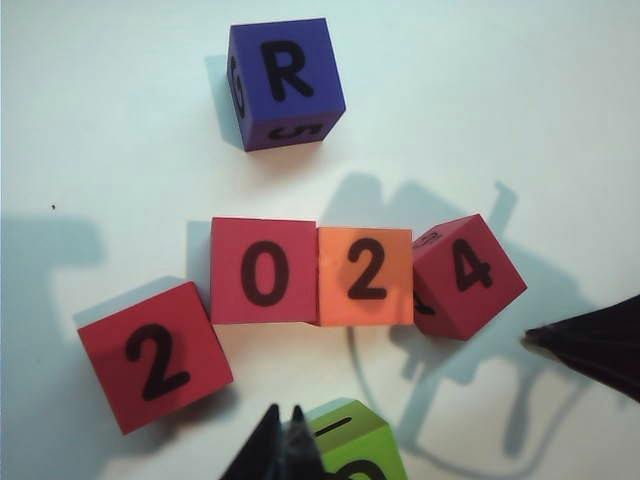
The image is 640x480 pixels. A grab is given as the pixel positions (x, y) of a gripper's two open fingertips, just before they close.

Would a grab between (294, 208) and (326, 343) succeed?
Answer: Yes

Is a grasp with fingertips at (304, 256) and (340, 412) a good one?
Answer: No

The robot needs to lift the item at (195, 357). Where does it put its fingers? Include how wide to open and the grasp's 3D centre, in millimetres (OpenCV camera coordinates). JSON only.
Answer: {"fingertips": [[297, 206], [325, 345]], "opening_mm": 79, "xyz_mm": [-10, 19, 254]}

